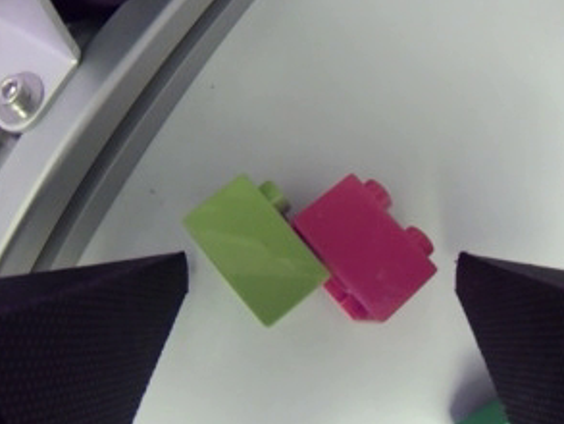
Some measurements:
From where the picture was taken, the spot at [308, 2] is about 0.15 m away.
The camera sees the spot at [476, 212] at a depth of 0.13 m.
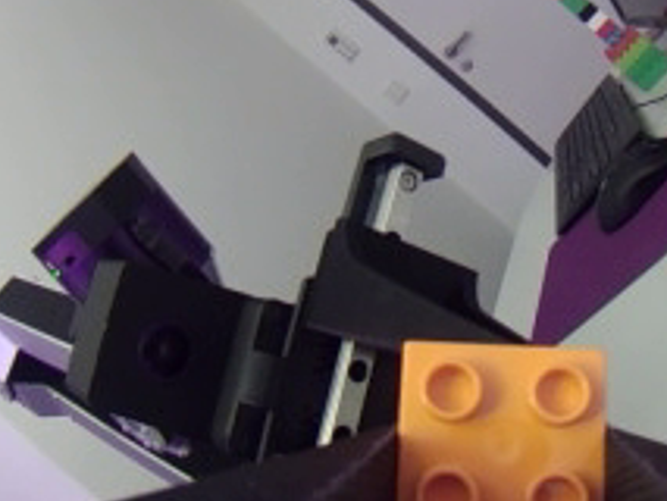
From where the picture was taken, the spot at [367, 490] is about 0.09 m away.
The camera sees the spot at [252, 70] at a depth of 2.51 m.
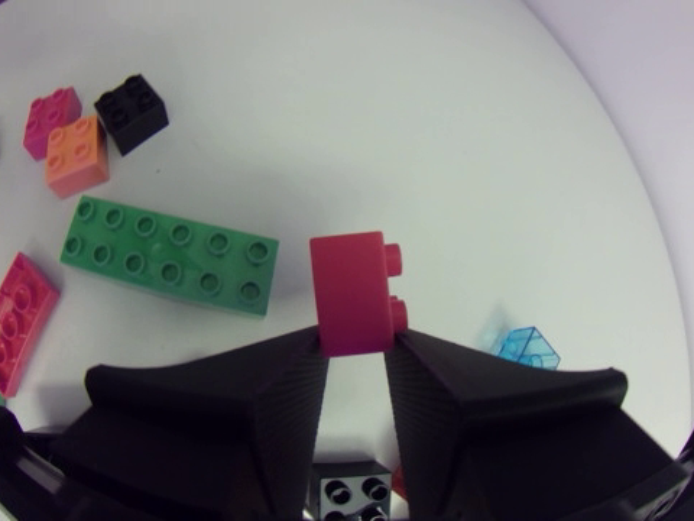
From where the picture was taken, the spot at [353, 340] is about 0.11 m away.
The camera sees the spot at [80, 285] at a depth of 0.15 m.
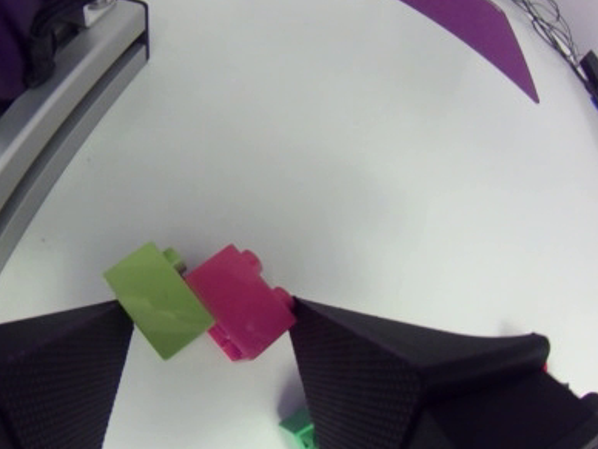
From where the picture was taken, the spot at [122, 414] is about 0.10 m away.
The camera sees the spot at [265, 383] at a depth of 0.12 m.
